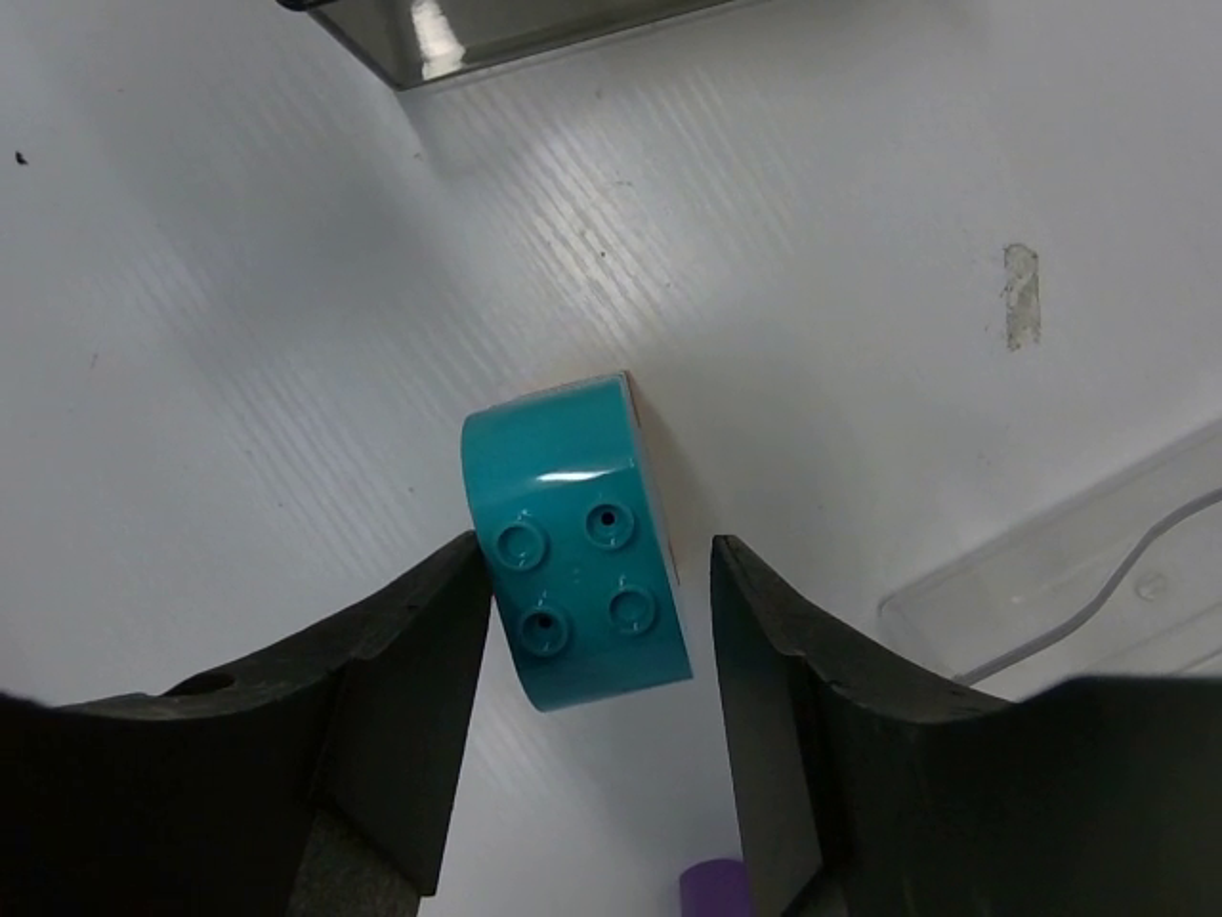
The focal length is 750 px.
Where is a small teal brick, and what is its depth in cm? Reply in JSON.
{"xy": [566, 514], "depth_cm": 13.3}
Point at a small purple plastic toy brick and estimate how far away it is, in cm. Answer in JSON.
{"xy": [715, 889], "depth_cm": 23.3}
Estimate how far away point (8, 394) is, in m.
0.23
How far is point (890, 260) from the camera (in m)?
0.22
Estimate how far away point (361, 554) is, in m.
0.23
